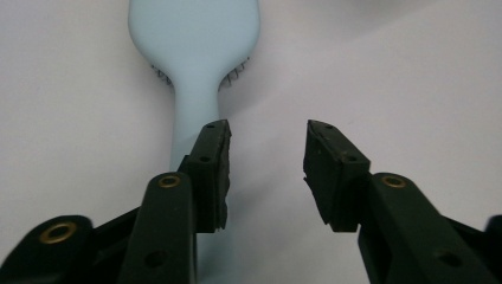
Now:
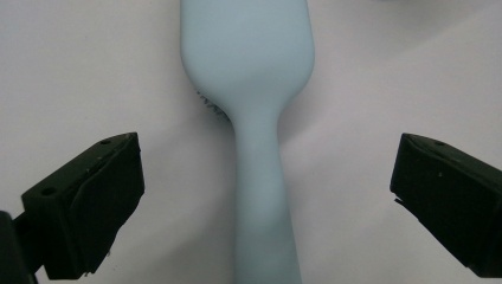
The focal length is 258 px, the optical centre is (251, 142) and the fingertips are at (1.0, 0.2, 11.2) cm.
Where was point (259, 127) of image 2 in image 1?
[198, 87]
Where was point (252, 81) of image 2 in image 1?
[194, 46]
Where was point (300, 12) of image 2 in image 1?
out of view
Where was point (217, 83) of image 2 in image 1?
[159, 47]
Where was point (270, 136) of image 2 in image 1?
[208, 97]
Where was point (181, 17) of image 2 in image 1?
out of view
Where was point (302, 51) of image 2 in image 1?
[246, 23]
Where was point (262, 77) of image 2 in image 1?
[204, 43]
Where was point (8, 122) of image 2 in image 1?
out of view
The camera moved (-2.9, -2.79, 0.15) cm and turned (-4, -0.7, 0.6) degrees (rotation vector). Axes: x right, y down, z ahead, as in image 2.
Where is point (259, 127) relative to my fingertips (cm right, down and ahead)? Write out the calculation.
In image 1: (198, 87)
Lens distortion: small
Without the rotation = (198, 87) rotated by (4, 0.7, -0.6) degrees = (200, 69)
Disparity in x = 200 − 259 = -59 px
Pixels from centre = 200 − 251 = -51 px
Depth = (focal length × move right − pixels from centre × move ahead) ÷ disparity = (258 × (-2.9) − (-51) × 0.15) ÷ (-59) = (-748.2 − (-7.65)) ÷ (-59) = -740.55 ÷ (-59) = 12.6 cm
Right of the camera = (x − centre x) × depth ÷ focal length = (259 − 251) × 12.6 ÷ 258 = 0.4 cm
Down from the camera = (y − centre y) × depth ÷ focal length = (127 − 142) × 12.6 ÷ 258 = -0.7 cm
From the fingertips = (right, down, depth) − fingertips = (0.4, -0.7, 12.6) − (1.0, 0.2, 11.2) = (-0.6, -0.9, 1.4) cm
If I closed now, would that point be between the fingertips? no
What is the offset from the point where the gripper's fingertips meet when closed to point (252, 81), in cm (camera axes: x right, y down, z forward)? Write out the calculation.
In image 1: (194, 46)
Lens distortion: small
Without the rotation = (194, 46) rotated by (4, 0.7, -0.6) degrees = (195, 26)
Disparity in x = 195 − 252 = -57 px
Pixels from centre = 195 − 251 = -56 px
Depth = (focal length × move right − pixels from centre × move ahead) ÷ disparity = (258 × (-2.9) − (-56) × 0.15) ÷ (-57) = (-748.2 − (-8.4)) ÷ (-57) = -739.8 ÷ (-57) = 13.0 cm
Right of the camera = (x − centre x) × depth ÷ focal length = (252 − 251) × 13.0 ÷ 258 = 0.1 cm
Down from the camera = (y − centre y) × depth ÷ focal length = (81 − 142) × 13.0 ÷ 258 = -3.1 cm
From the fingertips = (right, down, depth) − fingertips = (0.1, -3.1, 13.0) − (1.0, 0.2, 11.2) = (-0.9, -3.3, 1.8) cm
If I closed now, would that point be between the fingertips? no
